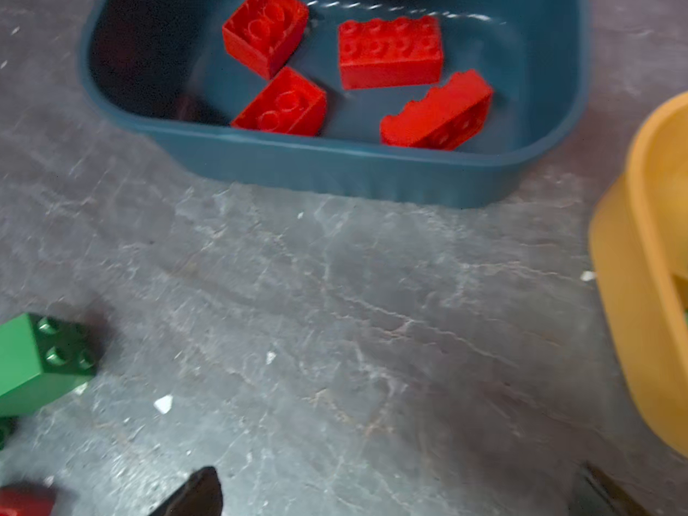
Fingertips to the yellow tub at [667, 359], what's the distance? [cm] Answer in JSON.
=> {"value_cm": 12.3}
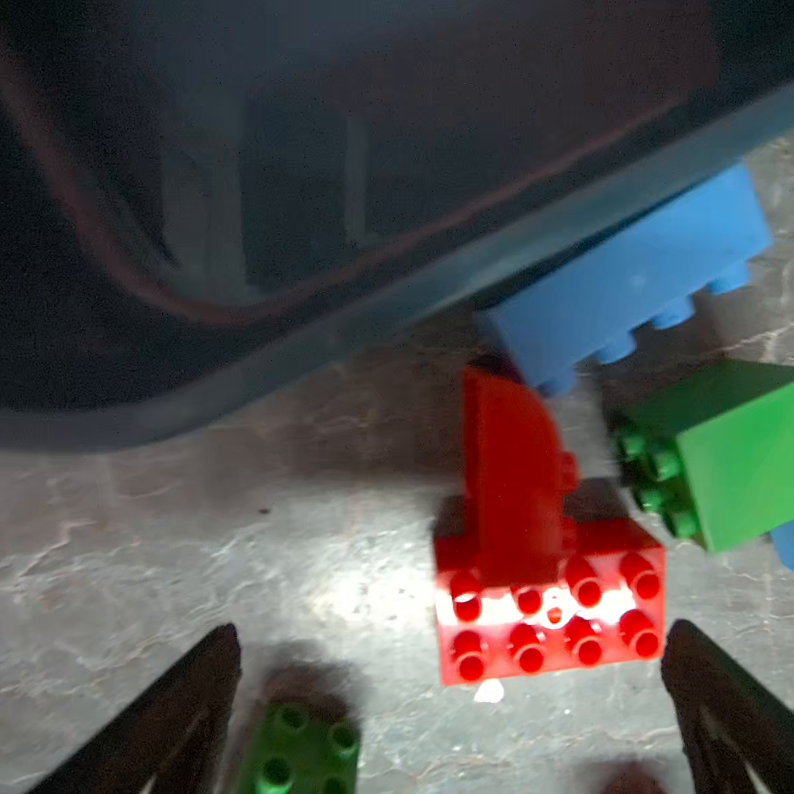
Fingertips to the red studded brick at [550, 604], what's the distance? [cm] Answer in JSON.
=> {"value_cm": 3.9}
